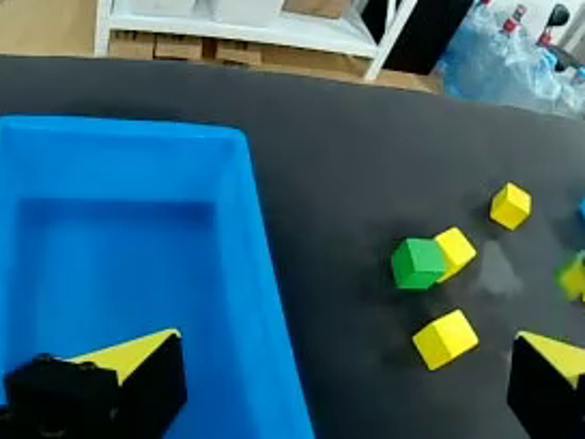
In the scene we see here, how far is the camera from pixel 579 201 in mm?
523

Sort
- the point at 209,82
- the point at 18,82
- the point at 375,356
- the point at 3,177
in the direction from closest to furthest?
the point at 3,177 → the point at 375,356 → the point at 18,82 → the point at 209,82

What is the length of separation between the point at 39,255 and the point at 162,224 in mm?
92

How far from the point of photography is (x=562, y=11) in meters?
1.820

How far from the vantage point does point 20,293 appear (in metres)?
0.251

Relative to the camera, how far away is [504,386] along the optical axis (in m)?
0.321

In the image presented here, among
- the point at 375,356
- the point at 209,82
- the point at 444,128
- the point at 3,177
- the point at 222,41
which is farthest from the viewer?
the point at 222,41

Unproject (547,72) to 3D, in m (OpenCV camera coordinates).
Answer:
(1.053, -0.601, 1.595)

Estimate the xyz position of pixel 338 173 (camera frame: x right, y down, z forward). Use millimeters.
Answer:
(42, -42, 407)

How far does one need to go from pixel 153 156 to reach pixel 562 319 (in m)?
0.394

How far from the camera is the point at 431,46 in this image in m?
1.870

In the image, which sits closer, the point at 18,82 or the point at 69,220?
the point at 69,220

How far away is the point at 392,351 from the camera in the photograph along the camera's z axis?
315 mm

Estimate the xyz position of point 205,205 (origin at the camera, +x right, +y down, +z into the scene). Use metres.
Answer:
(-0.065, -0.010, 0.336)

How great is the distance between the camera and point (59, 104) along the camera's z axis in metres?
0.346

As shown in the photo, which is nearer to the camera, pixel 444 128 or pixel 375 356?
pixel 375 356

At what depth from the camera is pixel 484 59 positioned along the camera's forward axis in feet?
5.799

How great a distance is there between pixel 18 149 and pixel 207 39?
5.008 feet

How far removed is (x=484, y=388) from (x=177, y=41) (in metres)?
1.552

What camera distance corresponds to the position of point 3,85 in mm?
335

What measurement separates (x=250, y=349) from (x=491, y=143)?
420 millimetres

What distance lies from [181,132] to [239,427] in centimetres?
18.5

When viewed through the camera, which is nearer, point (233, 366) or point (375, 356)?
point (233, 366)
